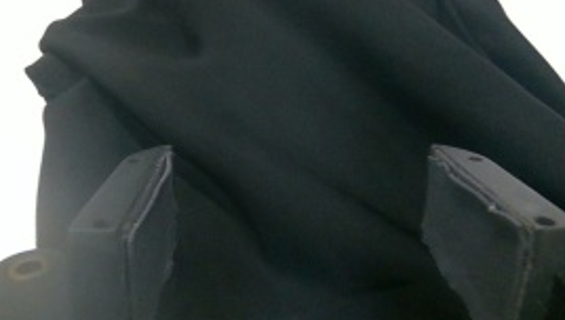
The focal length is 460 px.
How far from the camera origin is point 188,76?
0.520ft

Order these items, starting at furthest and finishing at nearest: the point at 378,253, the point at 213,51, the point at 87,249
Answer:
the point at 213,51, the point at 378,253, the point at 87,249

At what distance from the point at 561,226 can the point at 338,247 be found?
6.8cm

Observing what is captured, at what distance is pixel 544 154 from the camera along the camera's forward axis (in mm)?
129

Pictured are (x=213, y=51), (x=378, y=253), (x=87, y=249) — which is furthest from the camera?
(x=213, y=51)

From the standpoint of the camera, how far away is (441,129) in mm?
143

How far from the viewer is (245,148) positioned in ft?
0.468

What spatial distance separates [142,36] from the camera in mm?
169

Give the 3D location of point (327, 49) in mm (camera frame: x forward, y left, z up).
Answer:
(161, -16, 39)

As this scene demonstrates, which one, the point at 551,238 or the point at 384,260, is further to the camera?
the point at 384,260

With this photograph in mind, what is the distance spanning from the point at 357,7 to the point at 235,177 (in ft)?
0.245

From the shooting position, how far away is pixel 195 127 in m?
0.148

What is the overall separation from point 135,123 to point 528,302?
12.8cm

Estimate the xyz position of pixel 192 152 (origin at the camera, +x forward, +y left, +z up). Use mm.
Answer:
(144, 29, 2)

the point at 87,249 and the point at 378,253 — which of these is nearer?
the point at 87,249

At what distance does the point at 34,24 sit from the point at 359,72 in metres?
0.156

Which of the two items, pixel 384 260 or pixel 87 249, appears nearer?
pixel 87 249

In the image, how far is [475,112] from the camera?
136mm

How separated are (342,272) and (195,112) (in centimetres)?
6.9

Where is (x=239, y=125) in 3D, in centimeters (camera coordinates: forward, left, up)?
(14.7, 1.4, 1.1)

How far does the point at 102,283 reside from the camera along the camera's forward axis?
67 mm

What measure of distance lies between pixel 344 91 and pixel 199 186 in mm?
57

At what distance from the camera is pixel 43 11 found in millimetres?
211
